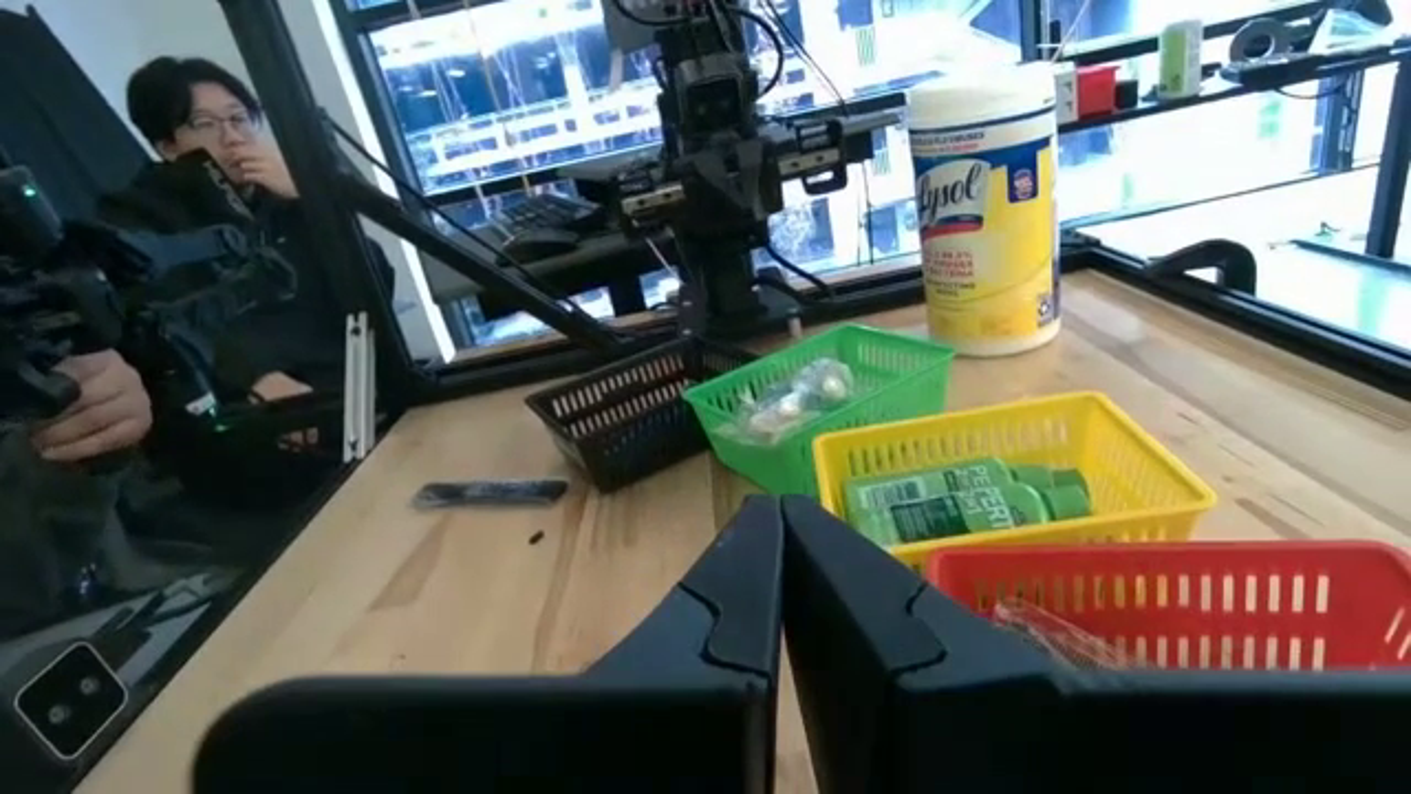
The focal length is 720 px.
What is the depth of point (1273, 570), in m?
0.248
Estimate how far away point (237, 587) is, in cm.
48.6
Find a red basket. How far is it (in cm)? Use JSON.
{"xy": [1198, 605], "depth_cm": 26.0}
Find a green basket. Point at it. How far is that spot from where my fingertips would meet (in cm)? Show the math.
Where the fingertips would meet: at (790, 521), depth ≈ 10.9 cm
Green basket: at (909, 360), depth ≈ 49.8 cm
Ahead = object depth - fingertip depth = 49.8 - 10.9 = 38.9 cm
Right of the fingertips ≈ 12.0 cm
Down from the fingertips ≈ -4.5 cm
Straight-line distance = √(ahead² + right² + down²) = √(38.9² + 12.0² + (-4.5)²) = 41.0 cm
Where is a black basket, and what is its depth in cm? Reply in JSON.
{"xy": [644, 417], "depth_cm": 50.6}
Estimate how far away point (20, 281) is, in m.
0.586
